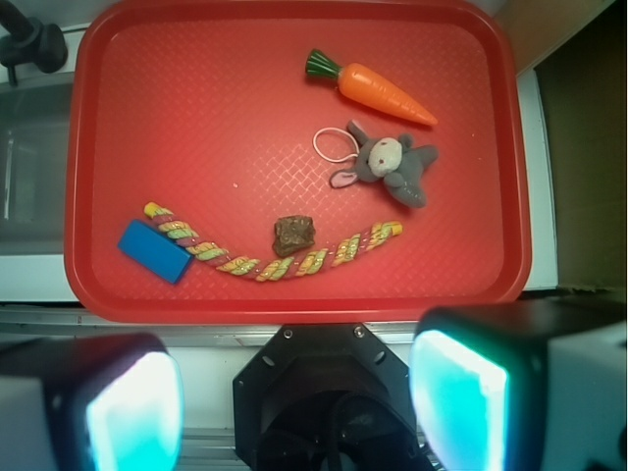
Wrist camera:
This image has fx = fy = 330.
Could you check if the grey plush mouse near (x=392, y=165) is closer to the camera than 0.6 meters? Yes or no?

Yes.

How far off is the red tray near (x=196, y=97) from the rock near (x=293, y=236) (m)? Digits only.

0.159

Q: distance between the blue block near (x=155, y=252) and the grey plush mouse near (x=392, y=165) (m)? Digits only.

0.210

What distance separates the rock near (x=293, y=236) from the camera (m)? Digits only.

0.266

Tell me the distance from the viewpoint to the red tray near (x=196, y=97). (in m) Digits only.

0.293

